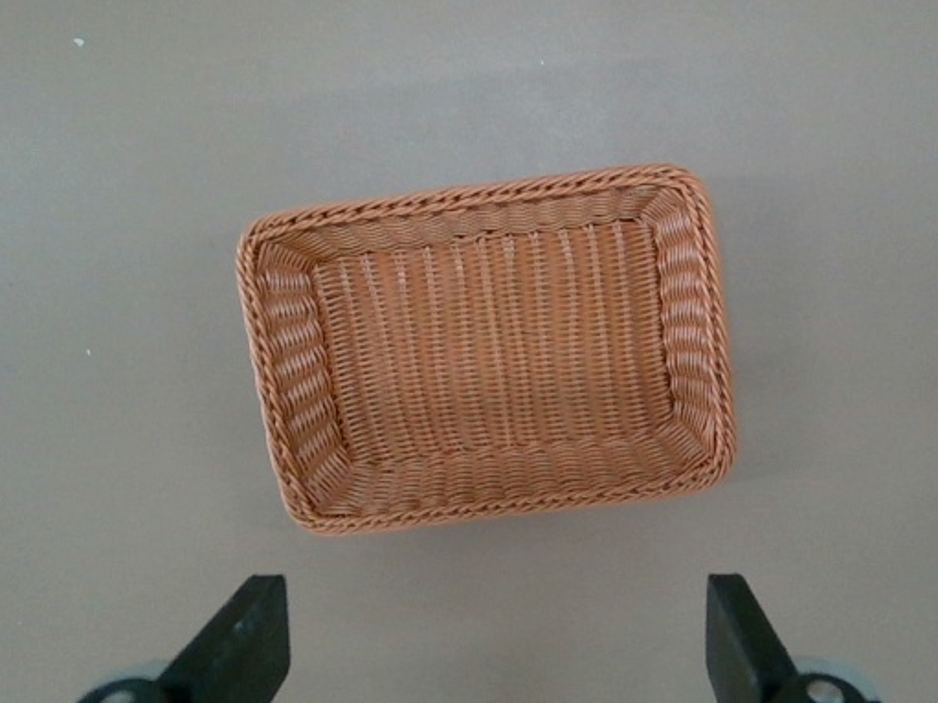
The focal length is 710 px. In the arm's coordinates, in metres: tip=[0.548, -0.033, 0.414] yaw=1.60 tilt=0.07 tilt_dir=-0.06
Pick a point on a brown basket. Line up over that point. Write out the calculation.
Brown basket: at (498, 349)
Spot straight below the gripper: (533, 321)
Error right in the image ≈ -0.029 m
Error up in the image ≈ -0.022 m
Image right, in the arm's axes = (cos(yaw), sin(yaw)) = (cos(1.60), sin(1.60)) = (-0.029, 1.000)
Image up, in the arm's axes = (-sin(yaw), cos(yaw)) = (-1.000, -0.029)
Move = error right * image right + error up * image up = -0.029 * (-0.029, 1.000) + (-0.022) * (-1.000, -0.029) = (0.023, -0.028) m
Goal = tip + move = (0.548, -0.033) + (0.023, -0.028) = (0.571, -0.061) m
Distance to move = sqrt(0.023^2 + (-0.028)^2) = 0.036 m
Lined up before moving (within 0.02 m)? 0.036 >= 0.02, so no
